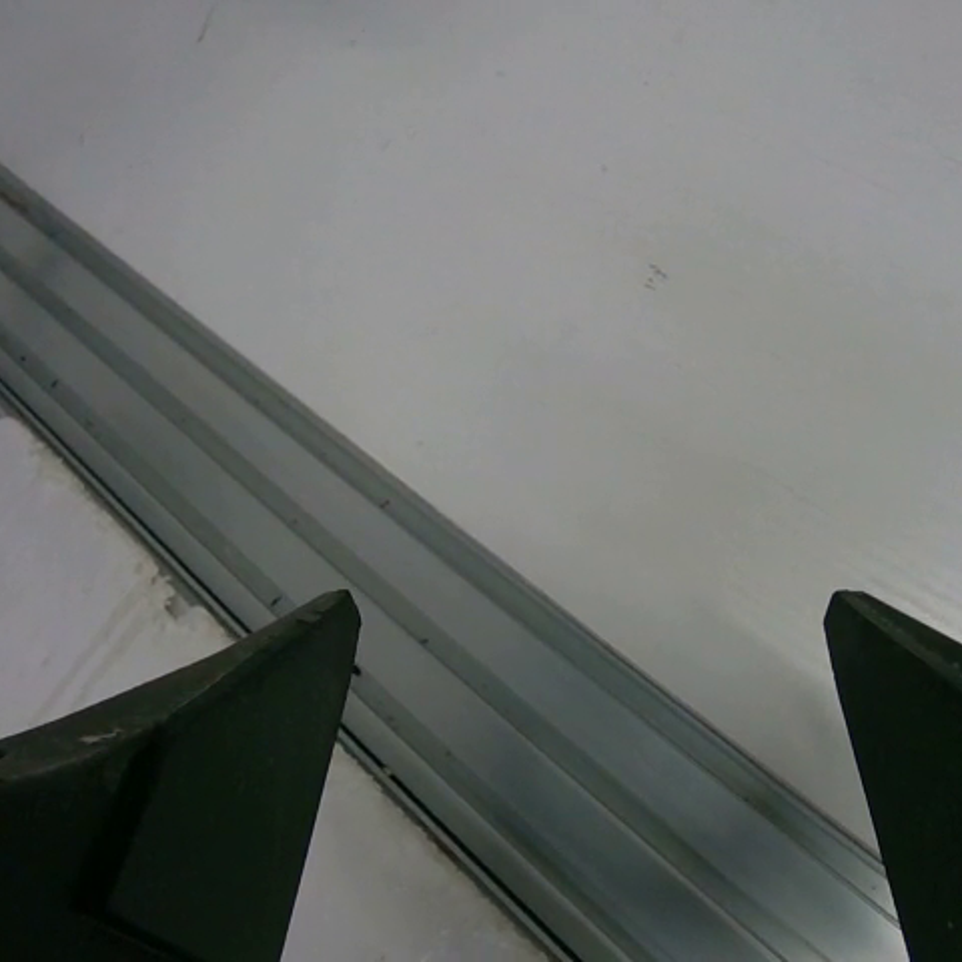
pointing line of jaws within 4.9 centimeters of the metal rail
no

Say the depth of the metal rail. Measure in centimeters. Roughly is fine. Use a full sentence.
The distance from the camera to the metal rail is 24 centimeters.

